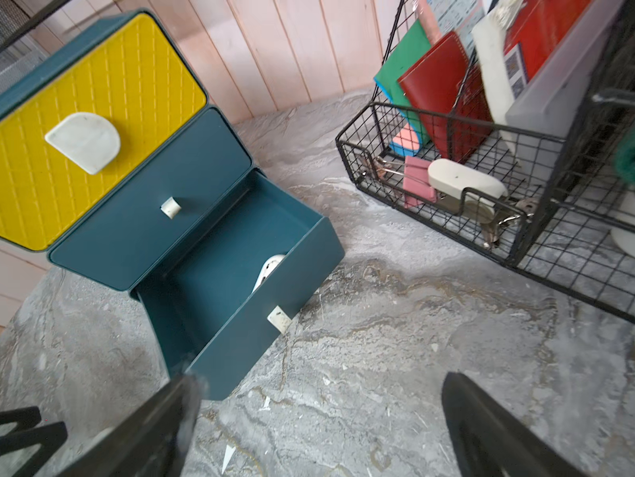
- Need depth of the surface at (309, 153) from the camera. Reply in plain English.
- Maybe 416mm.
- Camera-to-surface at (127, 341) range? Reply in plain English.
- Close to 367mm.
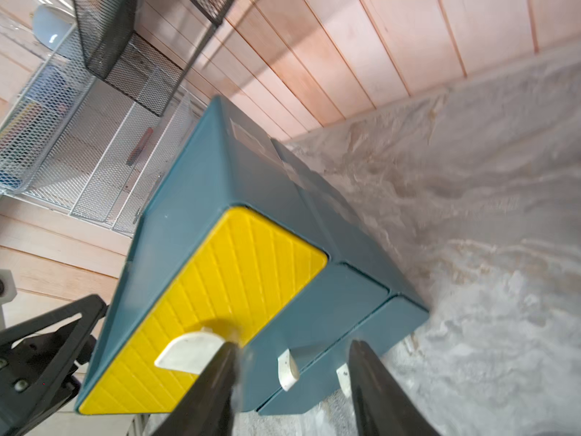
- Need depth of the surface at (48, 35) from the camera. Reply in plain English.
- Maybe 427mm.
- Camera-to-surface at (307, 155) range? Reply in plain English.
- Close to 530mm.
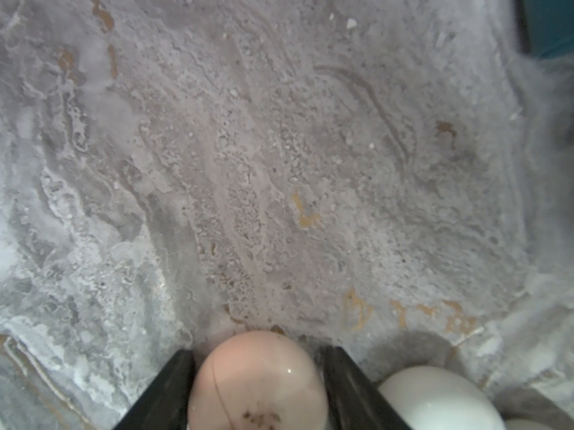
- Need depth of the surface at (105, 396) from the camera. Reply in plain English.
- Maybe 86mm.
- Camera-to-surface at (111, 377) range? Reply in plain English.
- Close to 86mm.
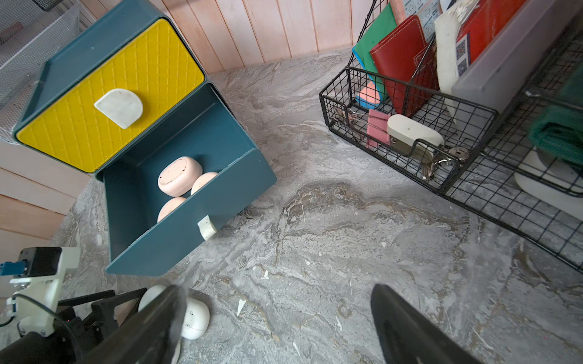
- Need depth of the surface at (374, 235) from the camera. Reply in plain English.
- Maybe 256mm.
- Camera-to-surface at (316, 262) range? Reply in plain English.
- Close to 265mm.
